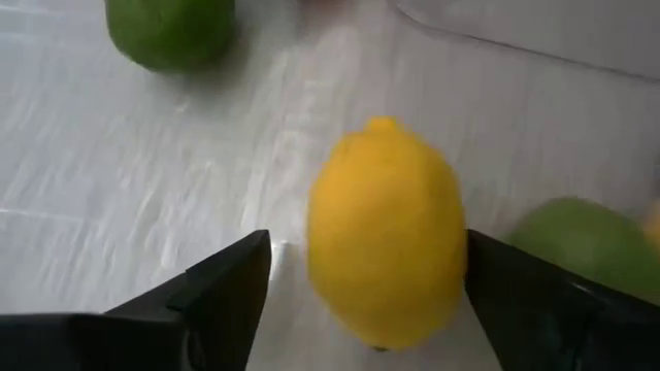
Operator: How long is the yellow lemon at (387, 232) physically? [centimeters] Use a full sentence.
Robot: In the real world, the longest dimension of the yellow lemon at (387, 232) is about 6.9 cm.
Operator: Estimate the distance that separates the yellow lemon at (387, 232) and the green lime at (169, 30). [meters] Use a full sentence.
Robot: A straight line from the yellow lemon at (387, 232) to the green lime at (169, 30) would be 0.108 m long.
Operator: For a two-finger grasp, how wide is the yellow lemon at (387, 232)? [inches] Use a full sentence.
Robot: The real-world width of the yellow lemon at (387, 232) is close to 1.8 in.
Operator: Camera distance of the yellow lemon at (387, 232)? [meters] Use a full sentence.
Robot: The distance from the camera to the yellow lemon at (387, 232) is 0.083 m.
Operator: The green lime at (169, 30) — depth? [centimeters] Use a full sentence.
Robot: The z-distance from the camera to the green lime at (169, 30) is 12.2 cm.
